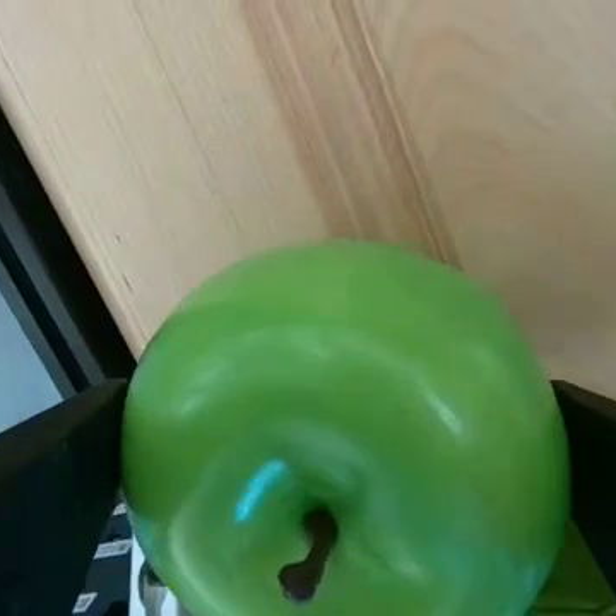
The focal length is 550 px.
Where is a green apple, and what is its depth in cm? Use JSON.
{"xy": [334, 430], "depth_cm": 7.4}
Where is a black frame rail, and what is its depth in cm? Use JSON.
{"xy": [2, 225], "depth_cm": 13.4}
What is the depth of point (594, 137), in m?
0.097
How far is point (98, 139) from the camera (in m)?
0.118
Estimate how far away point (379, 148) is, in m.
0.106
